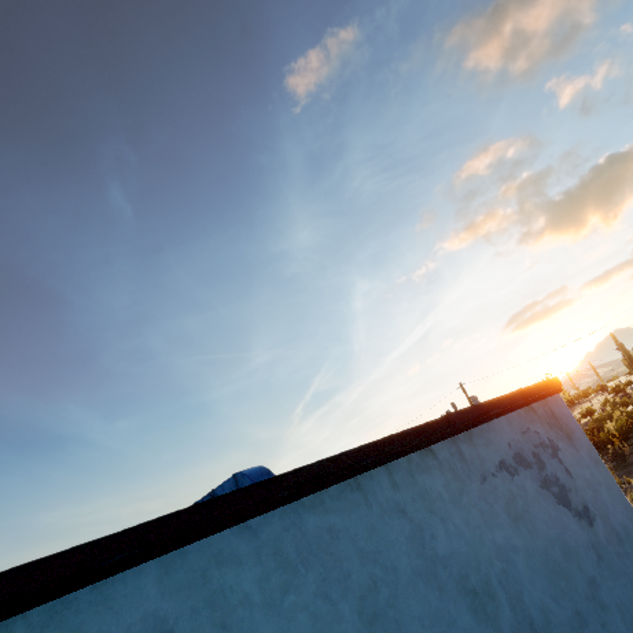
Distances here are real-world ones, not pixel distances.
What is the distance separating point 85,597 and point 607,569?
6.17 metres

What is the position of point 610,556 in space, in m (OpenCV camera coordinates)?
(3.85, 3.20, 5.90)

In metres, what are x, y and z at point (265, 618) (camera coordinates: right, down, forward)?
(-0.40, 2.36, 3.35)

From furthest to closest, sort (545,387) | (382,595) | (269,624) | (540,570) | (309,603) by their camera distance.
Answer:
(545,387), (540,570), (382,595), (309,603), (269,624)

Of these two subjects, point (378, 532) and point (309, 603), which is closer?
point (309, 603)

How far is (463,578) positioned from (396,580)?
88cm

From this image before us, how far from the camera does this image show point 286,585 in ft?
11.7

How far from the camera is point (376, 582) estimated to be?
3.99 meters

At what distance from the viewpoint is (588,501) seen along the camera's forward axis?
6295 mm

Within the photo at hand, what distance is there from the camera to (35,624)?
104 inches

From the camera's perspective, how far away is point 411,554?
434 cm

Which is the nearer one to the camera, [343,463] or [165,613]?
[165,613]

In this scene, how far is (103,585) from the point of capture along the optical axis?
2.93 m

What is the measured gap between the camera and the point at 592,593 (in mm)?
5353

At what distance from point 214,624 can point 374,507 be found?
185cm

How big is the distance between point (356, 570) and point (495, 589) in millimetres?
1753

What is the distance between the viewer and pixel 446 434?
17.9 feet

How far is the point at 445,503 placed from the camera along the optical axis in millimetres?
4921

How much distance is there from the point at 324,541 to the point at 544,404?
15.6 ft

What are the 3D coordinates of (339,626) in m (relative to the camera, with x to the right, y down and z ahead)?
(0.19, 2.60, 3.61)

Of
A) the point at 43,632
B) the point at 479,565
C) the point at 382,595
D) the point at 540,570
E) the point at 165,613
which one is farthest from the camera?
the point at 540,570

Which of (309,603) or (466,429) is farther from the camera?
(466,429)

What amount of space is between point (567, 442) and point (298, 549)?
198 inches
